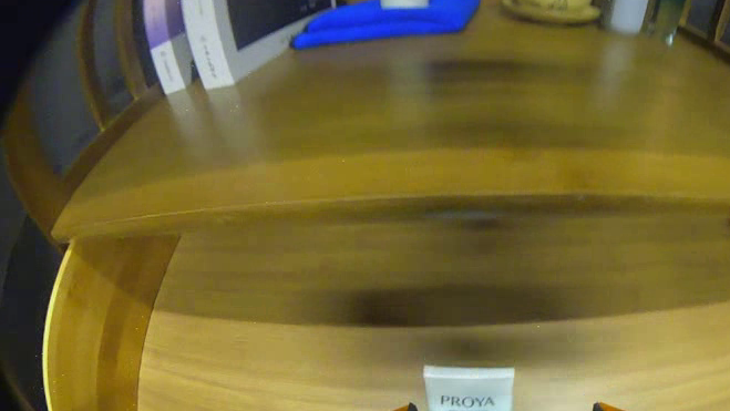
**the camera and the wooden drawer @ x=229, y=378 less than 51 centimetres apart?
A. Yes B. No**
A. Yes

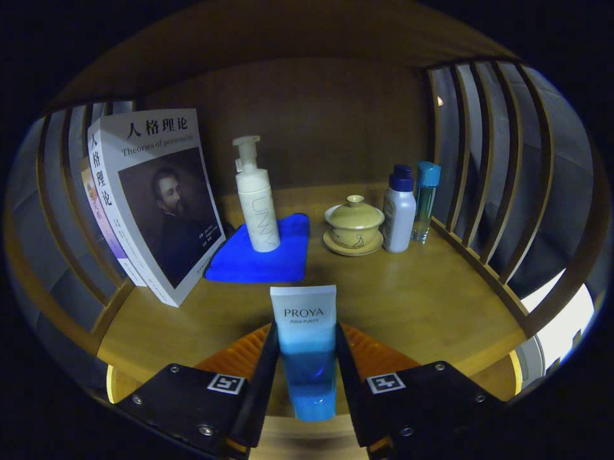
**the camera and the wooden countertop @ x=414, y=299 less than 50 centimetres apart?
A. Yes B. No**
A. Yes

